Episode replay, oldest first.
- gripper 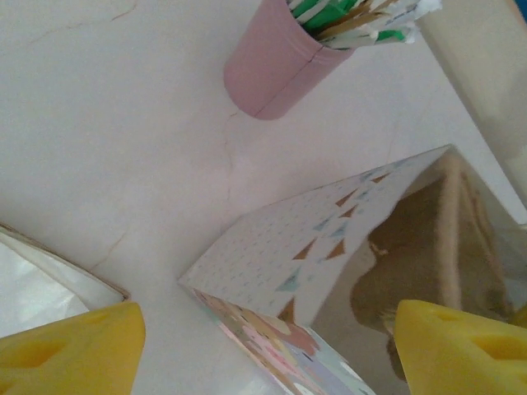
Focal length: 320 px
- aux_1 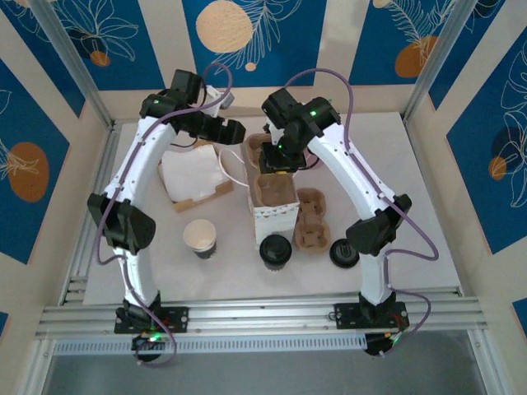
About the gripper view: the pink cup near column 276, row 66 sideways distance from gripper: 0.009 m to the right.
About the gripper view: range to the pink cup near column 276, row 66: 0.326 m.
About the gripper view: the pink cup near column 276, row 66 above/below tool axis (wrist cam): 0.049 m up.
